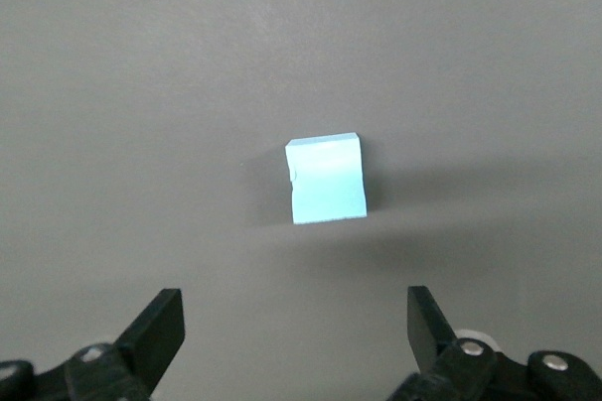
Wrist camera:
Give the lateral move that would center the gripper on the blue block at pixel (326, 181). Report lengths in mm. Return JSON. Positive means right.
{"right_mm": 14}
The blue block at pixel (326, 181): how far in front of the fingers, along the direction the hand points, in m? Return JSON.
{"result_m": 0.128}
